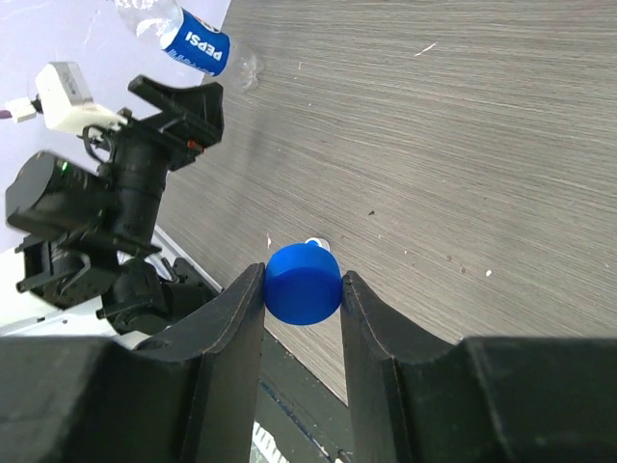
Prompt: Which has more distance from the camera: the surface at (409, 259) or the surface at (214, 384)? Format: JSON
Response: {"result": "surface at (409, 259)"}

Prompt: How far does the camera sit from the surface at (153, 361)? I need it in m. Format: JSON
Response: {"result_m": 0.043}

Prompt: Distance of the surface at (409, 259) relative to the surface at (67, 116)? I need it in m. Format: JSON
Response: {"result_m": 0.343}

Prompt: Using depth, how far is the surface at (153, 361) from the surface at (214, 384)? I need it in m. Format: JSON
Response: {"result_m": 0.030}

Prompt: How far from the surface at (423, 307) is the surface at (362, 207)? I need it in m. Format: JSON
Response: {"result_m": 0.125}

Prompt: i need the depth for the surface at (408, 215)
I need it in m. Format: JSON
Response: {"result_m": 0.380}

